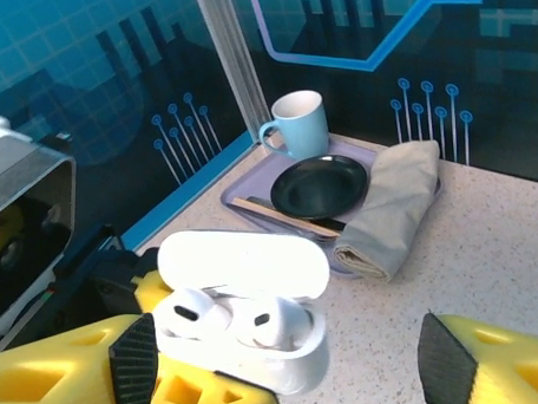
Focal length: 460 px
the white earbud at (188,314) fingertip range: 0.063 m
